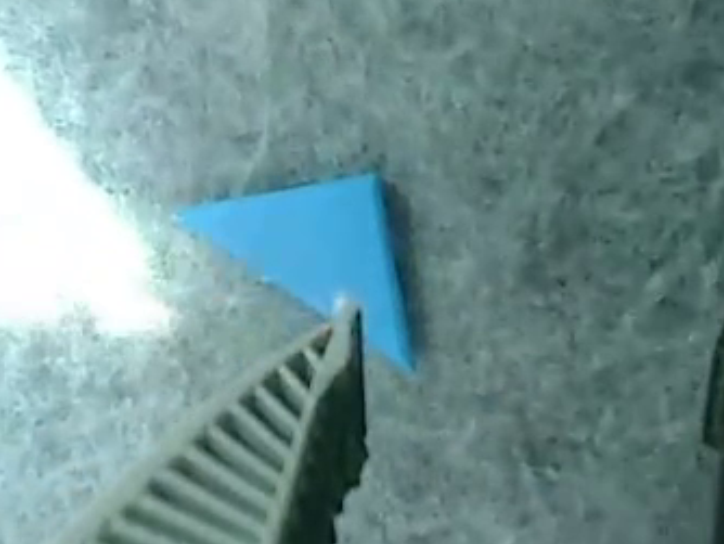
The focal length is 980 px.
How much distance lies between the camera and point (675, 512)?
165 millimetres

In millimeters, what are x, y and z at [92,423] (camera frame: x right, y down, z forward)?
(-48, 27, 183)

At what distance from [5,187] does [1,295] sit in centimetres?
1.9

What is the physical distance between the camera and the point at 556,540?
16.9cm

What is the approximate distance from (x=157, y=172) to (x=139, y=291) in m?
0.021

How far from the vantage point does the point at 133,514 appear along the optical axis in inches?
3.77

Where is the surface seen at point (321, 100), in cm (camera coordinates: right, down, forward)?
(-0.7, -2.9, 16.4)

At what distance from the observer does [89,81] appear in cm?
17.1

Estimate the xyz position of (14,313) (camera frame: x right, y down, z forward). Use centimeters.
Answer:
(-6.1, 0.7, 18.0)

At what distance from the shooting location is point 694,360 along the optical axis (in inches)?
6.20

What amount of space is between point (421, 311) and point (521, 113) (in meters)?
0.037

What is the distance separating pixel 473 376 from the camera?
0.537 ft

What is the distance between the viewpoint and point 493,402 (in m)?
0.164

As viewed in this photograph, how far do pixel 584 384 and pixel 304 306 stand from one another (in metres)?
0.049

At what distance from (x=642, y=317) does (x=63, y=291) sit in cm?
10.0

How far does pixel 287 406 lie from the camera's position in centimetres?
11.1

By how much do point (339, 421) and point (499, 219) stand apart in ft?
0.192

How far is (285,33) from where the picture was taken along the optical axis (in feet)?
0.537
